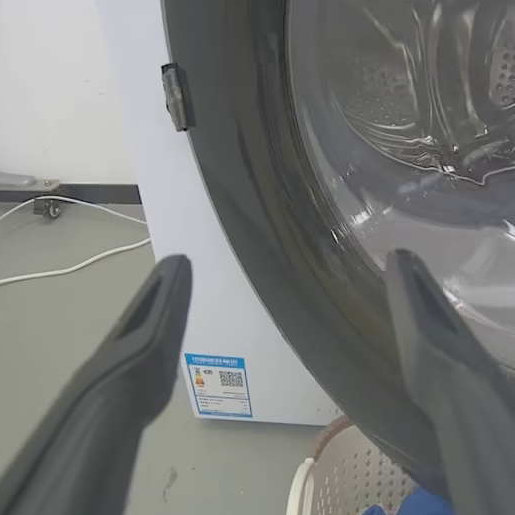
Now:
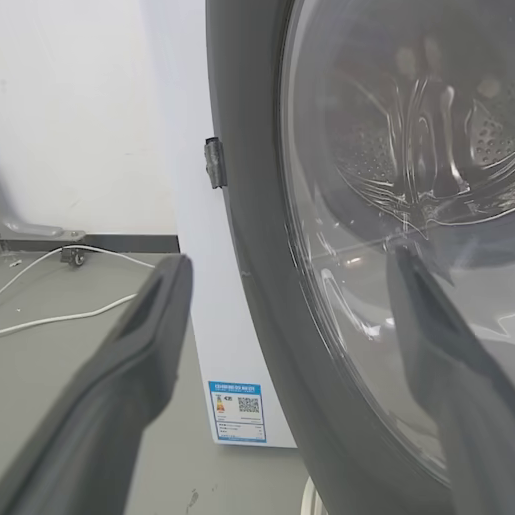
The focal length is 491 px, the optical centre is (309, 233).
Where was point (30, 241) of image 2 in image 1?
[1, 191]
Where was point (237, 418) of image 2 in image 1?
[219, 392]
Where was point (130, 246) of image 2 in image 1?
[108, 197]
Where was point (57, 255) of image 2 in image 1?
[29, 206]
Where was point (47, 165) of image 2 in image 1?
[13, 107]
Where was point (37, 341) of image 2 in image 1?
[6, 301]
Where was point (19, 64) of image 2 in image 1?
out of view
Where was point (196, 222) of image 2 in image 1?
[159, 171]
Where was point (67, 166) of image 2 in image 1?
[35, 108]
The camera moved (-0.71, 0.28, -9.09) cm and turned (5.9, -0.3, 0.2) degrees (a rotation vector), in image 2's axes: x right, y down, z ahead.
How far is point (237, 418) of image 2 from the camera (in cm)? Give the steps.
Same point in image 1: (219, 392)
Lens distortion: small
Without the rotation = (219, 392) rotated by (-5.9, 0.3, -0.2) degrees = (219, 450)
Disparity in y = 450 - 418 = 32 px
Pixels from centre = 450 - 233 = 217 px
Depth = (focal length * move down - pixels from centre * move ahead) / disparity = (491 * 0.28 - 217 * (-9.09)) / 32 = (137.48 - (-1972.53)) / 32 = 2110.01 / 32 = 65.9 cm
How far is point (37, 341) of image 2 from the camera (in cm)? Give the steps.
Same point in image 1: (6, 301)
Lens distortion: small
Without the rotation = (6, 301) rotated by (-5.9, 0.3, -0.2) degrees = (4, 354)
Disparity in x = 4 - 37 = -33 px
Pixels from centre = 4 - 309 = -305 px
Depth = (focal length * move right - pixels from centre * move ahead) / disparity = (491 * (-0.71) - (-305) * (-9.09)) / (-33) = (-348.61 - 2772.45) / (-33) = -3121.06 / (-33) = 94.6 cm
